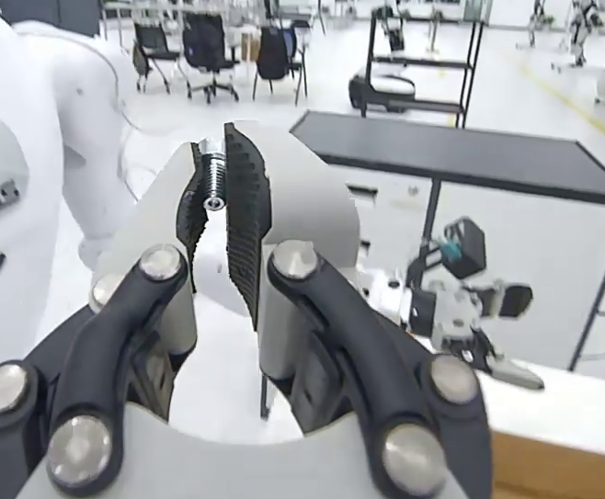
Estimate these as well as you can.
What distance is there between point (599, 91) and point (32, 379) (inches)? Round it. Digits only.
224

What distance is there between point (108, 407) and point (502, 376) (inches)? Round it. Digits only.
21

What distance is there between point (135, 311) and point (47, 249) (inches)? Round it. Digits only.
11

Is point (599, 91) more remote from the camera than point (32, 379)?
Yes.

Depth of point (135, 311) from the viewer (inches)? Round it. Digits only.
3

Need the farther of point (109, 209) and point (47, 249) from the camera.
point (109, 209)

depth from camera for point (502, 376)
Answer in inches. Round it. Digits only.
20

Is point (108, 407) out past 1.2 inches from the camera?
Yes.

